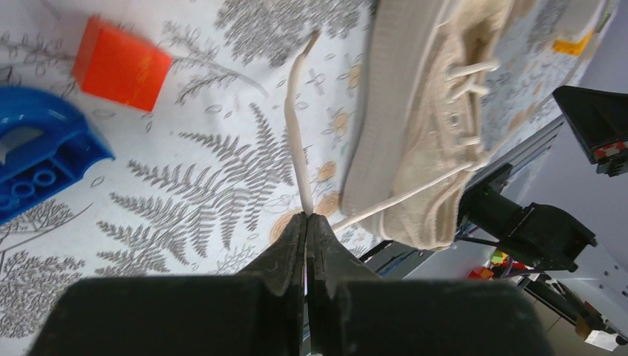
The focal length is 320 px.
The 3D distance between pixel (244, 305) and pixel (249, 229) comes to 21.4 centimetres.
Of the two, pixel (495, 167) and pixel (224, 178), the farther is pixel (495, 167).
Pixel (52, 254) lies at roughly 15.9 centimetres from the camera.
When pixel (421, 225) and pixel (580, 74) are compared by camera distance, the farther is pixel (580, 74).
